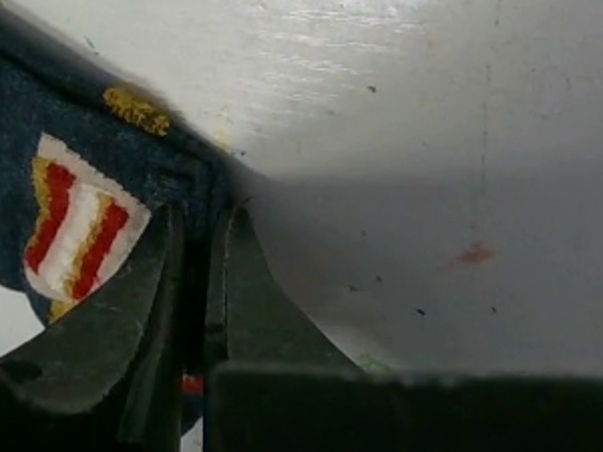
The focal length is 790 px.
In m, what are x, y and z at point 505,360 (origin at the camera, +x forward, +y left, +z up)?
(0.135, -0.033, -0.022)

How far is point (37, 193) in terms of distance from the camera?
165mm

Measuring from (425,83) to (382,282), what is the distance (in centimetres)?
4.1

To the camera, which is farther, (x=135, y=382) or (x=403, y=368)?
(x=403, y=368)

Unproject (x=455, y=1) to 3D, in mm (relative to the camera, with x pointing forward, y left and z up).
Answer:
(101, -20, 29)

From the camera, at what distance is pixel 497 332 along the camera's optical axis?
133 mm

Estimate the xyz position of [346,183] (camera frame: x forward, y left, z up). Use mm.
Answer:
(130, -7, 7)

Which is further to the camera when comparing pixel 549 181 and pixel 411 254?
pixel 411 254

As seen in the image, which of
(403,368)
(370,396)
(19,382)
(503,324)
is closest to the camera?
(370,396)

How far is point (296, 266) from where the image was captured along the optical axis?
0.149m

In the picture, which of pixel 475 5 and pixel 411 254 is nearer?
pixel 475 5

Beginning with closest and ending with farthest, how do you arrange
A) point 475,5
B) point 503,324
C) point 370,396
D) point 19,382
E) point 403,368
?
point 370,396 < point 19,382 < point 475,5 < point 503,324 < point 403,368

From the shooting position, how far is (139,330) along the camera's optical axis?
8.8cm

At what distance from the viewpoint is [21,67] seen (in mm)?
150

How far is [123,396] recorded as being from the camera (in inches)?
2.54

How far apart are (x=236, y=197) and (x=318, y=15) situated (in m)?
0.045

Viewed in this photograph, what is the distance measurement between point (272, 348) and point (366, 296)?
0.062m

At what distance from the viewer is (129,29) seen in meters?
0.135

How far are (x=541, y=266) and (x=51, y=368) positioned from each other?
0.244 ft

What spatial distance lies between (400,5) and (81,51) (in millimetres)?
69

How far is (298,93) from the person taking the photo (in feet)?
0.407

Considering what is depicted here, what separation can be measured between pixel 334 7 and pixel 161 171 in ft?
0.162

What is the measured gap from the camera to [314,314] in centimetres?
15.5
